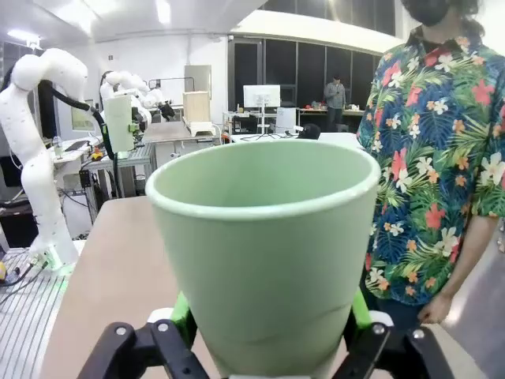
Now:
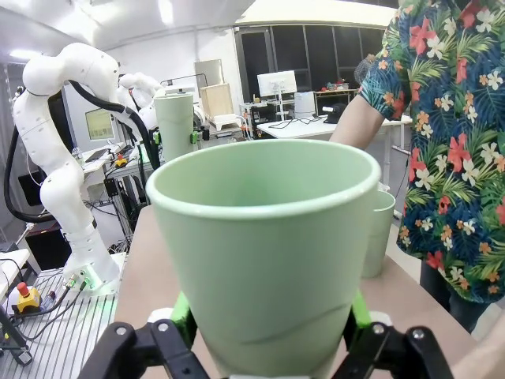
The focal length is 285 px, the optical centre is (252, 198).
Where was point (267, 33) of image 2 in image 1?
[260, 45]
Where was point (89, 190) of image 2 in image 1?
[65, 179]
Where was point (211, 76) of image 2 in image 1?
[200, 81]
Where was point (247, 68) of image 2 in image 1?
[235, 77]
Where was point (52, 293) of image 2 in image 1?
[17, 269]
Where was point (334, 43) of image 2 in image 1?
[325, 63]
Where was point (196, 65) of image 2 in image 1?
[186, 68]
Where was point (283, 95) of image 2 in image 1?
[266, 108]
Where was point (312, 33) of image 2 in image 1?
[304, 50]
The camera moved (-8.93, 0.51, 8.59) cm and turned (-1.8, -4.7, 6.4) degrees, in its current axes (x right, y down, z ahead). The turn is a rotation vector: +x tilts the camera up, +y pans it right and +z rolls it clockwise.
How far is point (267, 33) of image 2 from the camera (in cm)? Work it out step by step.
Match in image 1: (260, 45)
Lens distortion: too large to triangulate
Estimated depth ≈ 545.7 cm
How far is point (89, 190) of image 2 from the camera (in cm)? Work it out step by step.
Match in image 1: (65, 179)
Lens distortion: too large to triangulate
Estimated depth ≈ 236.1 cm
